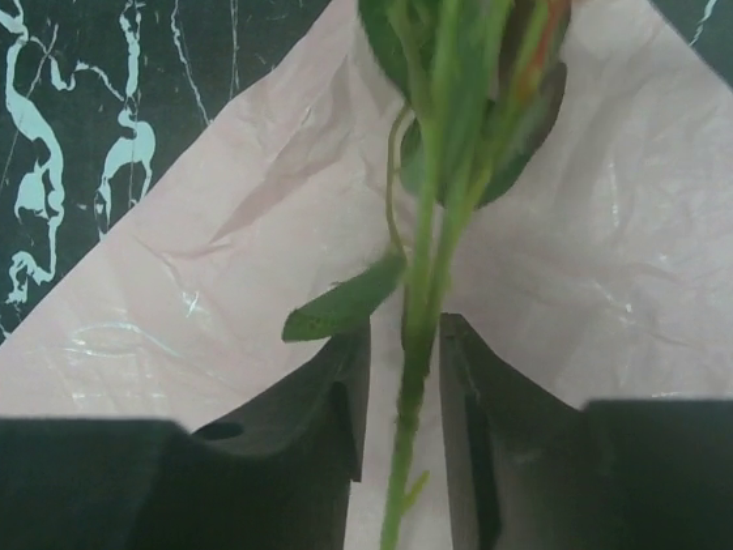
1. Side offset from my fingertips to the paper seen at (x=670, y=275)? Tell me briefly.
71 mm to the right or so.
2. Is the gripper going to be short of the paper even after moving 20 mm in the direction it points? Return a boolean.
False
